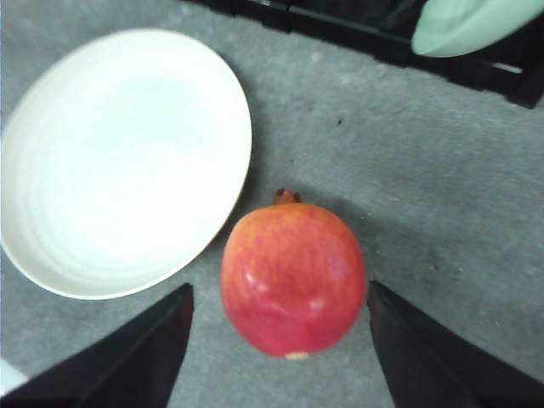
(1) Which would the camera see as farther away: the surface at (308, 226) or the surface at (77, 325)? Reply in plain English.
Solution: It would be the surface at (77, 325).
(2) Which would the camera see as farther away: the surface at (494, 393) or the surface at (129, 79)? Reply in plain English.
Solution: It would be the surface at (129, 79).
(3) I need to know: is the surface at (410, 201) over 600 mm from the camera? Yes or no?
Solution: no
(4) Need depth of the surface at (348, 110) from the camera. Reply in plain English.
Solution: It's roughly 267 mm from the lens.
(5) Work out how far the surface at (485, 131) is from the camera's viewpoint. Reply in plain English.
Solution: I'd say 243 mm.
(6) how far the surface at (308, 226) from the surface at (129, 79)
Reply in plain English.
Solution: The distance is about 218 mm.
